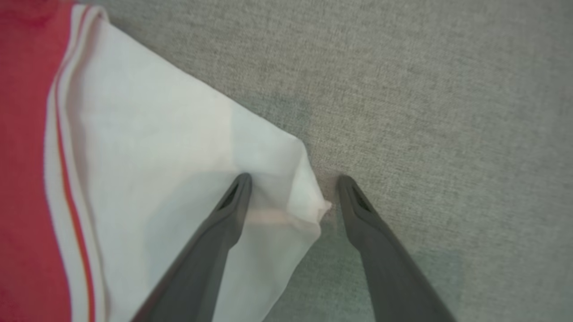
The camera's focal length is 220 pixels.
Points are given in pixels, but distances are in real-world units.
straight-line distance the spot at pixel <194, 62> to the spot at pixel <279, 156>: 52 millimeters
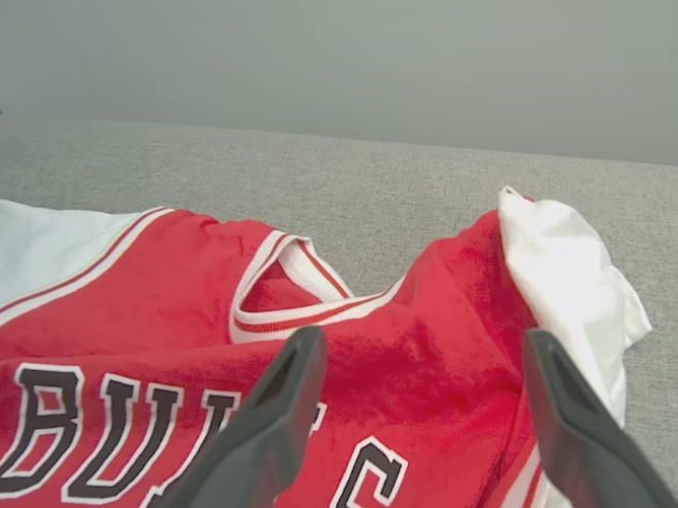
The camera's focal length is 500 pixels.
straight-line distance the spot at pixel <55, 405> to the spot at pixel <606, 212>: 299 millimeters
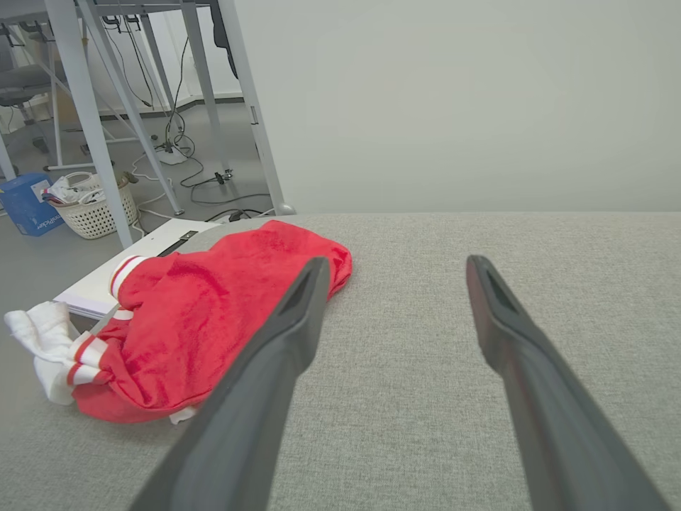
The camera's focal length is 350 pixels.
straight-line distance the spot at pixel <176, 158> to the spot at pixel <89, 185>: 540 millimeters
